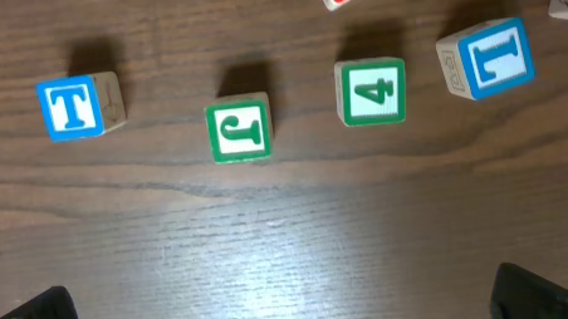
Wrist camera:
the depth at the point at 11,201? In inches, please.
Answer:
9.8 in
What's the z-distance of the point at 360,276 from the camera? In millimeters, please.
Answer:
258 mm
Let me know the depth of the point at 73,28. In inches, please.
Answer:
8.7 in
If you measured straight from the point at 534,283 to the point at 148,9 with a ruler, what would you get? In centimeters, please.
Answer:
21.2 cm
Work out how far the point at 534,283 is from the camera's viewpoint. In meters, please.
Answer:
0.082 m
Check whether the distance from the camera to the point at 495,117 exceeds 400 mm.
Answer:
no
